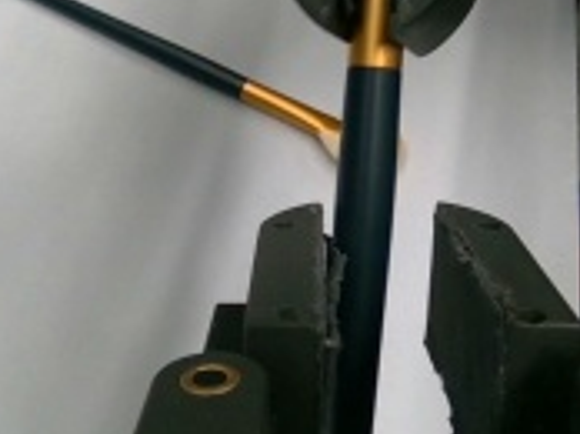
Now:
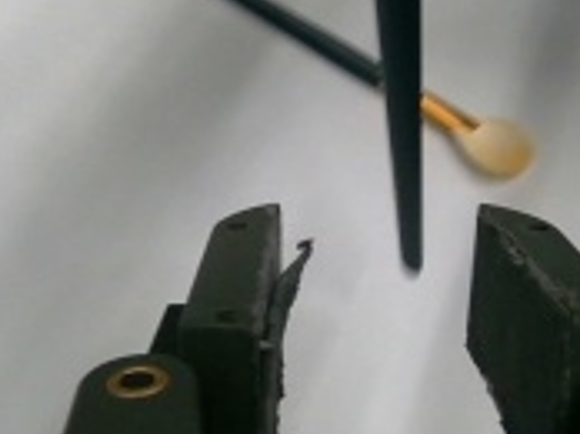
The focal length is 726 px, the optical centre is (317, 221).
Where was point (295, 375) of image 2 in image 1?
hidden
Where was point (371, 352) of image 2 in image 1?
hidden
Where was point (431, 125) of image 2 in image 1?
[295, 129]
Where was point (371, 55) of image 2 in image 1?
[234, 67]
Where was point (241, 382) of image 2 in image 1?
on the gripper
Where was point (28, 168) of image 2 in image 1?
out of view
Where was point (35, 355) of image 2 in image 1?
out of view
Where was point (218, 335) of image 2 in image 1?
on the gripper
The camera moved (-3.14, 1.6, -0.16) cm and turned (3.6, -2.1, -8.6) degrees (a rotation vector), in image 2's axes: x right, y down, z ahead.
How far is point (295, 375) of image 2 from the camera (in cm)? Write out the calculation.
Match in image 1: hidden, so can't triangulate
Estimated depth ~ 18.9 cm
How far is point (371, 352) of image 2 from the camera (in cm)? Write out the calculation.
Match in image 1: hidden, so can't triangulate
Estimated depth ~ 19.5 cm
